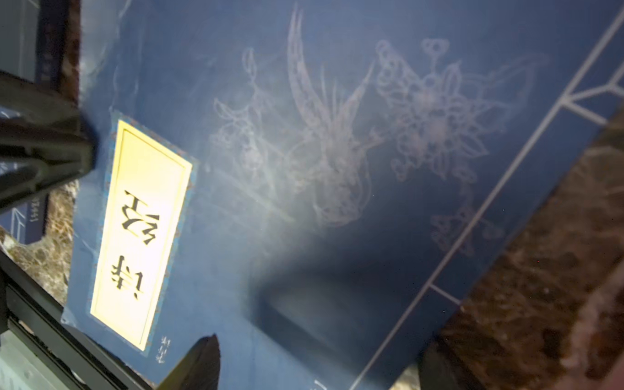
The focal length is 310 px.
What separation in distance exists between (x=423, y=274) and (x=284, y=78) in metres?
0.061

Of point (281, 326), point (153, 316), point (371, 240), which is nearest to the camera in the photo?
point (371, 240)

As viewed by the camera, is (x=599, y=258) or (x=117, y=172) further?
(x=117, y=172)

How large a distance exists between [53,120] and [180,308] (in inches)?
3.10

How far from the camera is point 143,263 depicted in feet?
0.387

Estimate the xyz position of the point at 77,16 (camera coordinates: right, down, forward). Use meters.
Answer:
(-0.091, -0.065, 0.117)

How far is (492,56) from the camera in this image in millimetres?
62

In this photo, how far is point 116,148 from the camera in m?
0.105

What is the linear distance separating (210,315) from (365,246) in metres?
0.065

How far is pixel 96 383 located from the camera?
0.194m

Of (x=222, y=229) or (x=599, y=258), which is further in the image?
(x=222, y=229)

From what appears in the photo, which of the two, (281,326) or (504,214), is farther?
(281,326)

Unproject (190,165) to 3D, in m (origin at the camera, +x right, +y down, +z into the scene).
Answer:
(-0.038, -0.009, 0.097)

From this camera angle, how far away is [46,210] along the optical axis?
165 millimetres

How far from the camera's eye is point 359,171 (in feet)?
0.262

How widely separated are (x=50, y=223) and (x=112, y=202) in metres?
0.087

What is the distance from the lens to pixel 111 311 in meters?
0.133

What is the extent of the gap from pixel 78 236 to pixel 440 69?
0.141 meters

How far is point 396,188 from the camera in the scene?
0.078 metres

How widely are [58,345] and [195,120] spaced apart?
197mm

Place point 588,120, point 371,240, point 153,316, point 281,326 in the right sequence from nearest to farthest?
point 588,120, point 371,240, point 281,326, point 153,316

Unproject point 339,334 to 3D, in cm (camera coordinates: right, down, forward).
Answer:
(0.8, 4.0, 9.8)

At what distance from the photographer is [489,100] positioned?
2.55 inches
